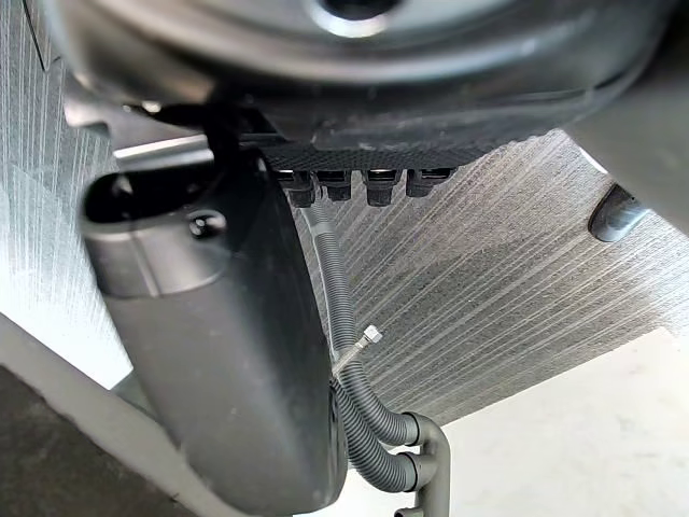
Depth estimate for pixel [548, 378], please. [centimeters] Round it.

I'd estimate 76 centimeters.

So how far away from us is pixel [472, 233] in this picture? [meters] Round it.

0.65 meters, roughly.

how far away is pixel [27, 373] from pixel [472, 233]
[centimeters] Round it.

About 65 centimeters.

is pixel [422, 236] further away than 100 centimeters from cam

no

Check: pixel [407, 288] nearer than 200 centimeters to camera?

yes

